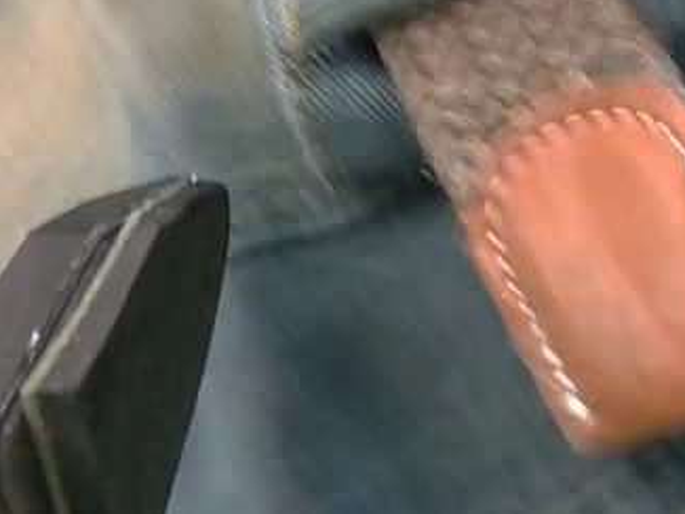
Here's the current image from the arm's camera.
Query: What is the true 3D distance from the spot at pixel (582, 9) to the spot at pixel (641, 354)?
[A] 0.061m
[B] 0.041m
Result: B
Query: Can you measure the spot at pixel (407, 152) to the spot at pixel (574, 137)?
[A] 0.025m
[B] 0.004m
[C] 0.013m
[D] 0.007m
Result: A
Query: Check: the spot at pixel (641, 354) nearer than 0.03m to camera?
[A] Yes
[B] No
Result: B
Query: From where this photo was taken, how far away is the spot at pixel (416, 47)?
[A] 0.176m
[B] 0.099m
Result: B
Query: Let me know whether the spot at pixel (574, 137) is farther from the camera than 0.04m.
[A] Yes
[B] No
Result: A
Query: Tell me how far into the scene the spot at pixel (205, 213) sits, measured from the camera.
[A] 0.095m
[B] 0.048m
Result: A
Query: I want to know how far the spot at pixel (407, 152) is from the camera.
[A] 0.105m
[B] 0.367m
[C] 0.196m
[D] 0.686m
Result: A
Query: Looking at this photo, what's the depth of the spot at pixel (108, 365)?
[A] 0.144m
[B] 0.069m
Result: B
